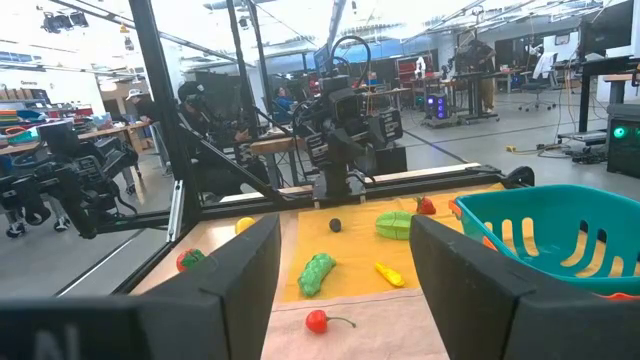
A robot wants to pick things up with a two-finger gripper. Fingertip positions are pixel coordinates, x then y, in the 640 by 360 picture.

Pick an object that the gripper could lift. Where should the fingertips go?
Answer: [[289, 279], [349, 267]]

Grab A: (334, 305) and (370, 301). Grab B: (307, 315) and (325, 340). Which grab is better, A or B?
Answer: B

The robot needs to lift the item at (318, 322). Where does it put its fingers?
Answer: [[297, 330], [340, 320]]

